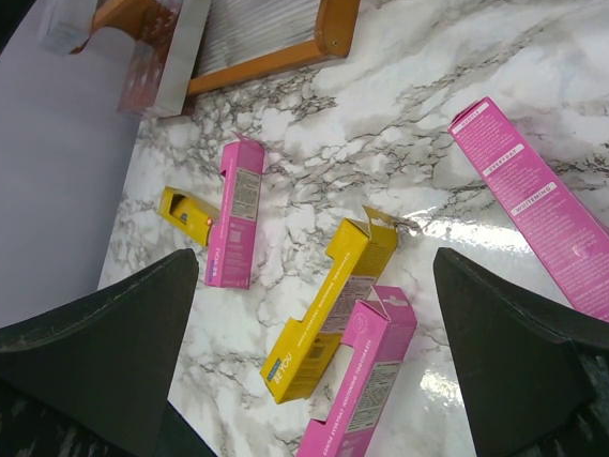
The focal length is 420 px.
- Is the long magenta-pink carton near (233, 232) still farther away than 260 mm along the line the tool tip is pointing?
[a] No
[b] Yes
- a
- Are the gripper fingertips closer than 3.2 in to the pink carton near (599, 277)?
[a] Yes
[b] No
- b
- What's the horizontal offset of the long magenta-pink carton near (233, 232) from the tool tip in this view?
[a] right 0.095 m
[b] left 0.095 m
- b
